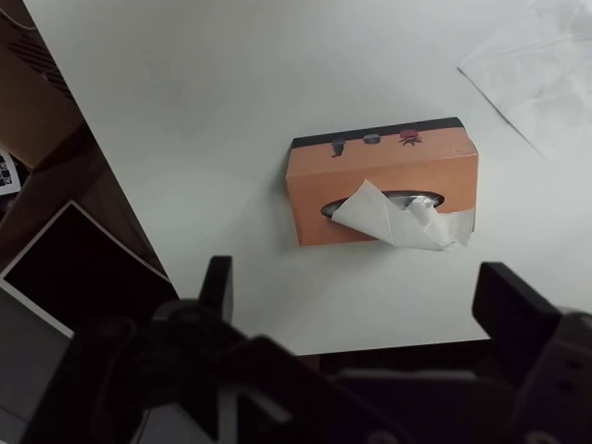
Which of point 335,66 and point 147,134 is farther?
point 147,134

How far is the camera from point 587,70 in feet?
1.99

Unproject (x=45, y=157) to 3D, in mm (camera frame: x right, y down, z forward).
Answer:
(-587, -151, 1030)

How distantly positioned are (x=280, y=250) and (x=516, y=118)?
42.1 centimetres

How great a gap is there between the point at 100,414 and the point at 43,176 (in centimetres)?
123.0

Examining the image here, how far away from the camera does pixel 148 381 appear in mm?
111

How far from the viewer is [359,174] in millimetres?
573

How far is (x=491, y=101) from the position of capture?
2.093 feet

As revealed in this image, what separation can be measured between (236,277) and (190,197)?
0.618 ft

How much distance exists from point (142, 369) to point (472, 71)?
2.042 ft

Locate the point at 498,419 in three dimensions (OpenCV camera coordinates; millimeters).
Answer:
(38, 37, 86)

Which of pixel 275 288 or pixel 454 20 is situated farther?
pixel 275 288

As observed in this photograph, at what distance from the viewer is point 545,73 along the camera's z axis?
613 millimetres

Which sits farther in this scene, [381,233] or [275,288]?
[275,288]

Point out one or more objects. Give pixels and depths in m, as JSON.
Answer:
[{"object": "white tissue square", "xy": [398, 224], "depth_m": 0.534}, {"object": "orange-pink tissue box", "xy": [379, 163], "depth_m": 0.572}, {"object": "white table", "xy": [195, 92], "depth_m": 0.658}, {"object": "black framed board", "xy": [84, 264], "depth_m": 1.490}]

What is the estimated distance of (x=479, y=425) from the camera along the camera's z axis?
3.34 inches

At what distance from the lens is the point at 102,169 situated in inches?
62.09

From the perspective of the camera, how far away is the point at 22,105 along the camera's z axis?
1.06 metres
